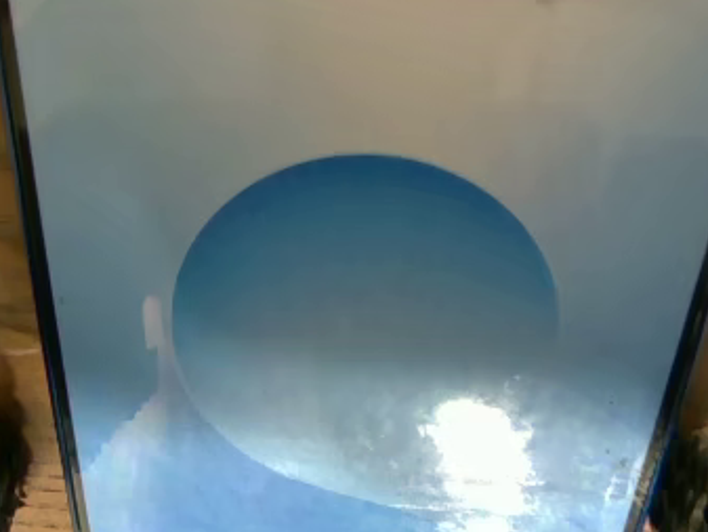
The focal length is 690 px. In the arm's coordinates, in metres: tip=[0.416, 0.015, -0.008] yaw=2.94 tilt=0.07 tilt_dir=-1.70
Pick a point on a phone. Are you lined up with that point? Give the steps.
Phone: pixel (391, 72)
Going straight down, the gripper lands at: (332, 471)
Offset right in the picture ≈ 0.005 m
Offset up in the picture ≈ 0.056 m
Picture right, in the arm's axes = (cos(yaw), sin(yaw)) = (cos(2.94), sin(2.94)) = (-0.980, 0.200)
Picture up, in the arm's axes = (-sin(yaw), cos(yaw)) = (-0.200, -0.980)
Move = offset right × picture right + offset up × picture up = 0.005 × (-0.980, 0.200) + 0.056 × (-0.200, -0.980) = (-0.016, -0.054) m
Goal = tip + move = (0.416, 0.015) + (-0.016, -0.054) = (0.400, -0.039) m
Length of the move = √((-0.016)² + (-0.054)²) = 0.056 m
Lined up (within 0.02 m)? 0.056 ≥ 0.02, so no
